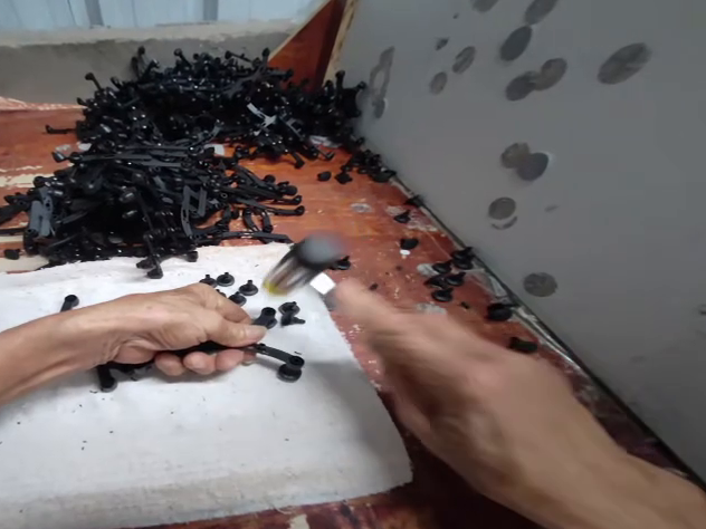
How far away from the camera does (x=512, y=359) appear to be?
18.8 cm

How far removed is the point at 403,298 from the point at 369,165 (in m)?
0.28

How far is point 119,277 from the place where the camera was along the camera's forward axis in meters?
0.26

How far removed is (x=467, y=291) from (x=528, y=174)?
5.19 inches

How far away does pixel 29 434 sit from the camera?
0.486 ft

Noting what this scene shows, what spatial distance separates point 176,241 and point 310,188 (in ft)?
0.74

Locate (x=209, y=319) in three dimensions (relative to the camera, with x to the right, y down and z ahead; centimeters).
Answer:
(-7.6, 4.1, 18.6)

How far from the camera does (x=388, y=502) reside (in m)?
0.22

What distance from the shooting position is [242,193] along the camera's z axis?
0.42 meters

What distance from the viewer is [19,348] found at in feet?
0.38

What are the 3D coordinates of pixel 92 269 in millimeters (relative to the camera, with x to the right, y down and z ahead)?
(-218, 1, 251)

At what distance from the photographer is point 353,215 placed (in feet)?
1.48

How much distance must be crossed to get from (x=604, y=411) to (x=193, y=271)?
32.5 cm

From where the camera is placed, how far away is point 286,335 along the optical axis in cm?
27.0

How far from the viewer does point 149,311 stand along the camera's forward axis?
0.16m

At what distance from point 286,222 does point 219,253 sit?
116mm

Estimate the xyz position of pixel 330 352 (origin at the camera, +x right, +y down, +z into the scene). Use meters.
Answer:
(-0.014, 0.086, 0.270)
